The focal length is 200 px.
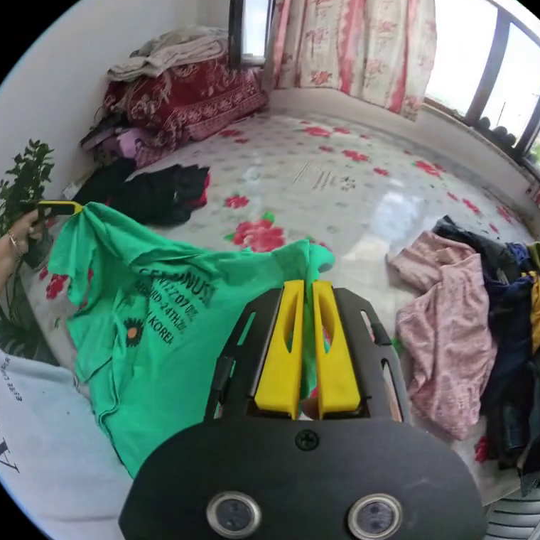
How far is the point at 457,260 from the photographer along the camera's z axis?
0.40 meters

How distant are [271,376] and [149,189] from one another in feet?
2.37

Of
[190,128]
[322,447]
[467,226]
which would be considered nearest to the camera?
[322,447]

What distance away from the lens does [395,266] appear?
1.449 ft

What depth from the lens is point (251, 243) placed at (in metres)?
0.51

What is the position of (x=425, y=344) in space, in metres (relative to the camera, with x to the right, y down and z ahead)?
(0.292, 0.138, 0.289)

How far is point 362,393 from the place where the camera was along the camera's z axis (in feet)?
0.18

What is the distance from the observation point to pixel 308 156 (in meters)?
0.81

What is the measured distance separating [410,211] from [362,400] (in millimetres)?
781

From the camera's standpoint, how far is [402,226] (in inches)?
21.88

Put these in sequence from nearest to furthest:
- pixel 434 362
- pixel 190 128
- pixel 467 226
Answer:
pixel 434 362
pixel 467 226
pixel 190 128

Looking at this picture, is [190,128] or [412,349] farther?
[190,128]

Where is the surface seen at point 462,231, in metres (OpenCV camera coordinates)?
(0.643, -0.149, 0.472)

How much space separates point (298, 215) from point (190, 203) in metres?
0.32

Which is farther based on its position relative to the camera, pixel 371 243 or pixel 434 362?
pixel 371 243

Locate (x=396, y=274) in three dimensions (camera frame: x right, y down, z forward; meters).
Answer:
(0.321, 0.007, 0.445)

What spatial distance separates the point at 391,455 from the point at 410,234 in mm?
673

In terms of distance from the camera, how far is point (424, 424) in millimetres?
237

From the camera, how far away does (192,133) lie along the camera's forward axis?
913 mm

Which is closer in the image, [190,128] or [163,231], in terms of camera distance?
[163,231]

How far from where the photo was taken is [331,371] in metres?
0.06

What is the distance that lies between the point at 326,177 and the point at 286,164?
0.17m

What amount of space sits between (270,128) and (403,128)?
0.93 metres
